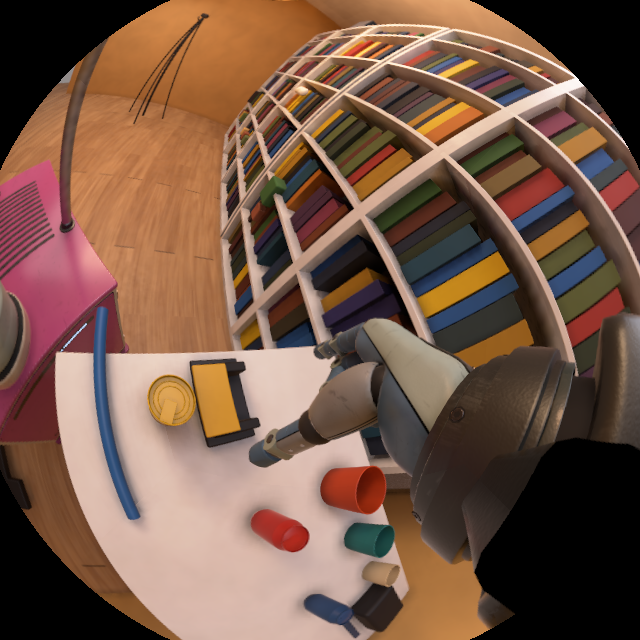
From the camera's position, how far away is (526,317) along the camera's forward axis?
18.16 inches

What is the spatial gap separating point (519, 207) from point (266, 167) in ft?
4.109

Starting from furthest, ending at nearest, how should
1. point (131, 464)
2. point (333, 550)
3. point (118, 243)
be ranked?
point (118, 243) > point (333, 550) > point (131, 464)

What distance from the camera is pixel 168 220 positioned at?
111.3cm

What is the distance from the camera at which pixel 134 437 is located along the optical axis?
168 mm

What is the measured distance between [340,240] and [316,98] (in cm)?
114.4

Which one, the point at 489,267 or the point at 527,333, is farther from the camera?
the point at 489,267

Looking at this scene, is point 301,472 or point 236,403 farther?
point 301,472

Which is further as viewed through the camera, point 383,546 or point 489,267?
point 489,267

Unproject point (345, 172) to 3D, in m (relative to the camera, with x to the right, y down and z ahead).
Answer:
(0.096, -0.557, 0.667)

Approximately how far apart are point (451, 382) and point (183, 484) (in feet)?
1.066

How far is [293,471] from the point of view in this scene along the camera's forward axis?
0.993 ft

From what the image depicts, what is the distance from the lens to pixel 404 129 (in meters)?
0.469

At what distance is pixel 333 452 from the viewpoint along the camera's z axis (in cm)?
37.9

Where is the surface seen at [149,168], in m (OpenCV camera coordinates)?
(-1.480, -1.315, 1.081)

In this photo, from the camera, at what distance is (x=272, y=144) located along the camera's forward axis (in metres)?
1.078

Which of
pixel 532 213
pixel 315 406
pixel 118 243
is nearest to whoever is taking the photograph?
pixel 315 406

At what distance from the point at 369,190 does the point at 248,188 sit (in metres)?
1.060

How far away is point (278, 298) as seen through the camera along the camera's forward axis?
2.988 feet

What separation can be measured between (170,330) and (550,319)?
56.21 inches

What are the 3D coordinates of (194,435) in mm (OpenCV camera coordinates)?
(-175, 161, 230)

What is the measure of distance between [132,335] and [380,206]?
1173 mm

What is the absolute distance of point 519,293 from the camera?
44.8cm
